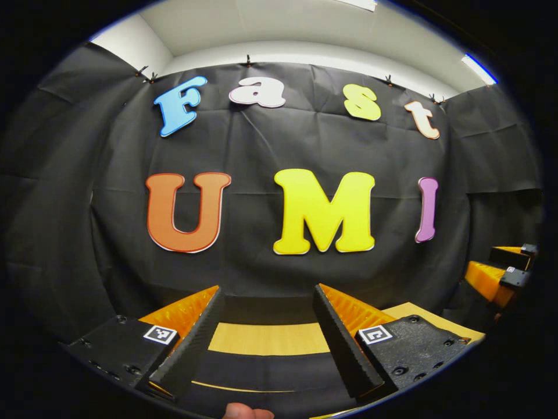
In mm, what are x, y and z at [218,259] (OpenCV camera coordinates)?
(-188, 177, 543)

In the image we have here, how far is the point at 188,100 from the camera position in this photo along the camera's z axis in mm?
576

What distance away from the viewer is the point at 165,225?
535mm

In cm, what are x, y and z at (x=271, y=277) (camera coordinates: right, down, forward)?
(-2.4, 24.4, 55.5)

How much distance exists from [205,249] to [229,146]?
0.39 metres

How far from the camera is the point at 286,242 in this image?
56.5 centimetres

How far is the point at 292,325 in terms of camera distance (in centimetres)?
59.3

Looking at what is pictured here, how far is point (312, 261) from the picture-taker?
22.46 inches

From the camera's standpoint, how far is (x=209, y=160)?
0.57 m

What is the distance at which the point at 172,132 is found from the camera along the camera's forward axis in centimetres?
57.0

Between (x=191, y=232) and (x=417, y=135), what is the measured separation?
927 mm

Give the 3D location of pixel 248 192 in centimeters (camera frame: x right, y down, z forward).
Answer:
(-9.4, -5.9, 56.8)

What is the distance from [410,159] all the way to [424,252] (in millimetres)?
389

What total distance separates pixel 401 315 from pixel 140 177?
45.82 inches

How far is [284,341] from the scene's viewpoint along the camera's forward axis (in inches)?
18.78

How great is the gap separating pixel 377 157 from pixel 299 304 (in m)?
0.66

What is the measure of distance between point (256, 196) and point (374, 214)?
0.41m

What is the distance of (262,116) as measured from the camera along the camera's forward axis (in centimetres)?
58.1
